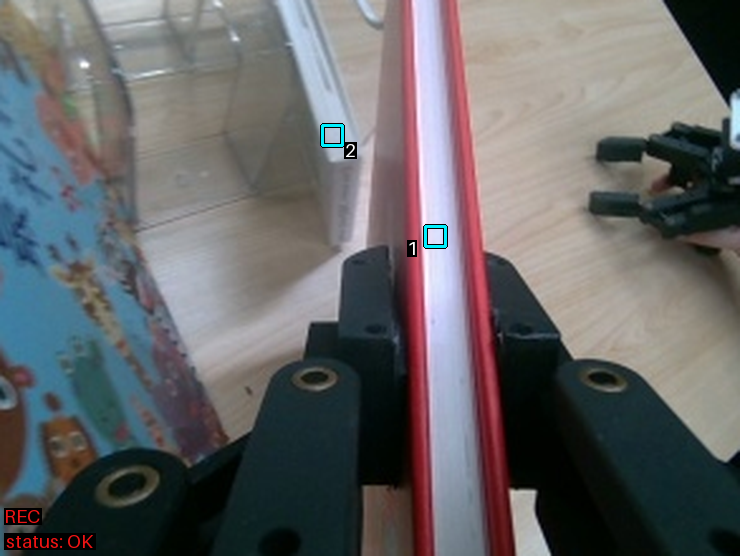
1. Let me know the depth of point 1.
9 cm.
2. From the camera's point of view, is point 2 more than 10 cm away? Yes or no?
Yes.
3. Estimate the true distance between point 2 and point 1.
17 cm.
